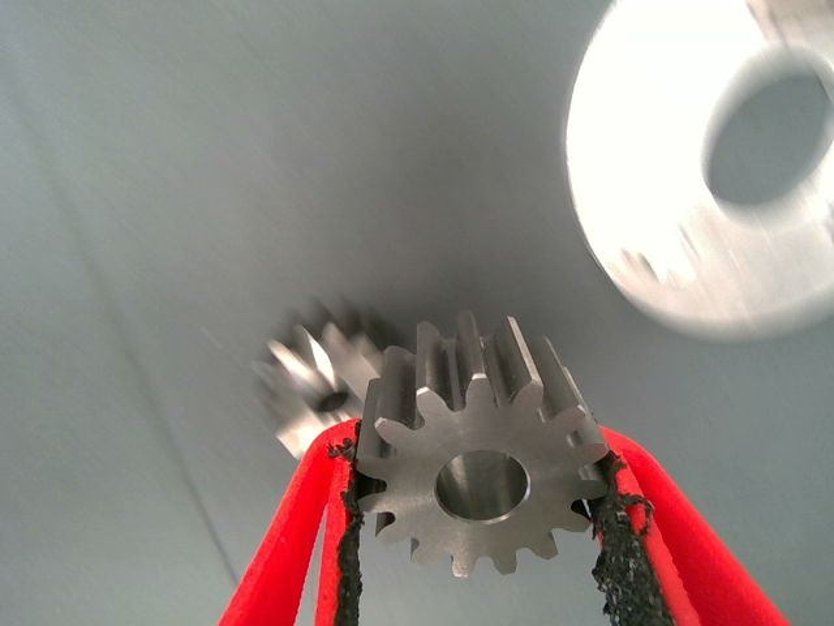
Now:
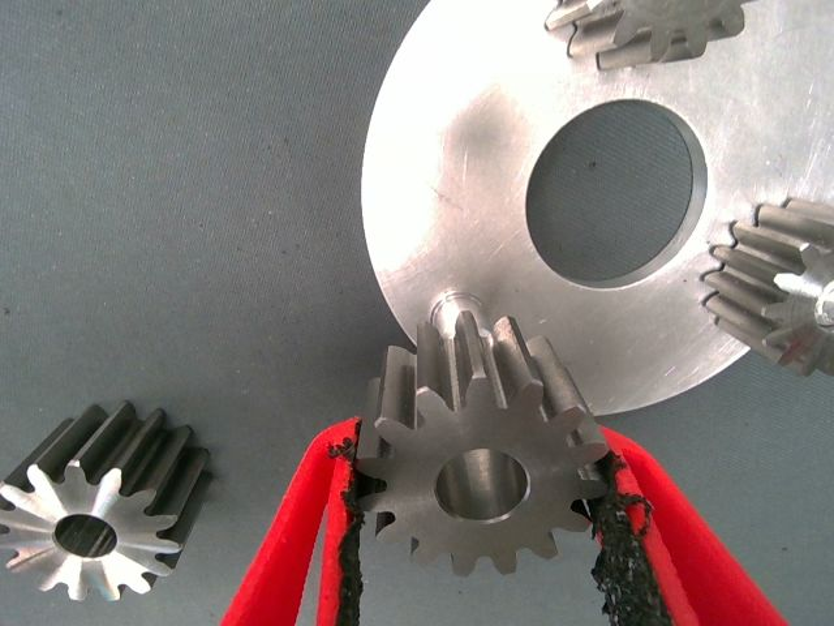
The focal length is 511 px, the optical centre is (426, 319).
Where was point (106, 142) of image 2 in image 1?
[373, 75]
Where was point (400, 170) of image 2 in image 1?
[606, 107]
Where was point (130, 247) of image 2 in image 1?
[375, 163]
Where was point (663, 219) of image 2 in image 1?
[797, 161]
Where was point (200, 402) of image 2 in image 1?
[404, 302]
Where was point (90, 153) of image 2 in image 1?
[359, 83]
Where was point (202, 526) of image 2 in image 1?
hidden
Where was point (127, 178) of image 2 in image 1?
[384, 105]
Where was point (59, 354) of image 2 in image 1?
[299, 254]
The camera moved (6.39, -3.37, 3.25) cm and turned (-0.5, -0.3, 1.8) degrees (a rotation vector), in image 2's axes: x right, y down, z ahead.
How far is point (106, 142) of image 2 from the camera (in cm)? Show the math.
Match in image 1: (373, 75)
Lens distortion: small
With the camera's turn undone = (373, 75) rotated by (0.5, 0.3, -1.8) degrees = (368, 71)
Parallax in x = 368 - 106 = 262 px
Pixels from centre = 368 - 426 = -58 px
Depth = (focal length * move right - pixels from centre * move ahead) / parallax = (511 * 6.39 - (-58) * 3.25) / 262 = (3265.29 - (-188.5)) / 262 = 3453.79 / 262 = 13.2 cm
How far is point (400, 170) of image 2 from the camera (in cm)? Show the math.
Match in image 1: (606, 107)
Lens distortion: small
With the camera's turn undone = (606, 107) rotated by (0.5, 0.3, -1.8) degrees = (603, 96)
Parallax in x = 603 - 400 = 203 px
Pixels from centre = 603 - 426 = 177 px
Depth = (focal length * move right - pixels from centre * move ahead) / parallax = (511 * 6.39 - 177 * 3.25) / 203 = (3265.29 - 575.25) / 203 = 2690.04 / 203 = 13.3 cm
